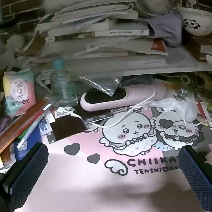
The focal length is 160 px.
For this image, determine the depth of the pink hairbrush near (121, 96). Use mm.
It's about 325mm away.

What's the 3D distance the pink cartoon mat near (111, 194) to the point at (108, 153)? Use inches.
Around 2.9in.

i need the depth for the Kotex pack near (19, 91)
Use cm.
That's 28.5cm.

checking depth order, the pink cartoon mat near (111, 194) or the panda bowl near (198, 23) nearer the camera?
The pink cartoon mat.

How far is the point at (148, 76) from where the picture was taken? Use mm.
Depth: 355mm.

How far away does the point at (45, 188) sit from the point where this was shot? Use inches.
That's 8.3in.

